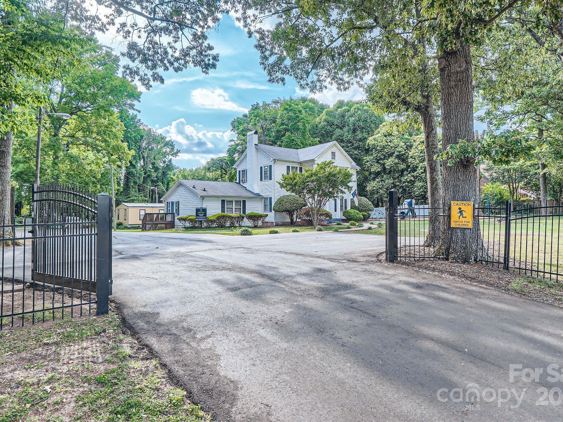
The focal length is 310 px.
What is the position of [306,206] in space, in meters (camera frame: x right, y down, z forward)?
(2.22, -0.37, 27.82)

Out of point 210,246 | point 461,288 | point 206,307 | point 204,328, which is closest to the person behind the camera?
point 204,328

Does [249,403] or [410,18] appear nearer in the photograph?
[249,403]

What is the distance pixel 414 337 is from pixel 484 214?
5.43 meters

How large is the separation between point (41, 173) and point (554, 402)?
29.6m

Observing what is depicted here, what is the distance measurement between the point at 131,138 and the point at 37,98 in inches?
1661

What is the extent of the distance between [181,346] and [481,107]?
1733cm

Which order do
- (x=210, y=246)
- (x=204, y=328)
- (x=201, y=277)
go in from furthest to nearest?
(x=210, y=246), (x=201, y=277), (x=204, y=328)

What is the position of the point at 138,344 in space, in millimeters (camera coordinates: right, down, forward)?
(-1641, 1542, 3688)

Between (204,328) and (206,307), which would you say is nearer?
(204,328)

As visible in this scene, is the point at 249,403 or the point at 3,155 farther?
the point at 3,155

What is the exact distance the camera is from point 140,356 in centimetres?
339

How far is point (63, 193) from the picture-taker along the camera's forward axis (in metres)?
5.28

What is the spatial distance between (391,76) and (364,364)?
9.99m

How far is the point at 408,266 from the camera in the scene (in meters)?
7.79

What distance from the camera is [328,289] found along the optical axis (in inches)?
230

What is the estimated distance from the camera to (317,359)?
10.6 feet

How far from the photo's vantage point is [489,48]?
1137 cm

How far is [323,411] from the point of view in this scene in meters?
2.42

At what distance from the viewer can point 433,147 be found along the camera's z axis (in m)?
10.9

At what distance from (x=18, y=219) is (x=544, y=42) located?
1686 inches

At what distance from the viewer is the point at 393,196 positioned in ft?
27.9

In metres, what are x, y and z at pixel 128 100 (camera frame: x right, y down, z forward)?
(-16.28, -11.84, 34.20)
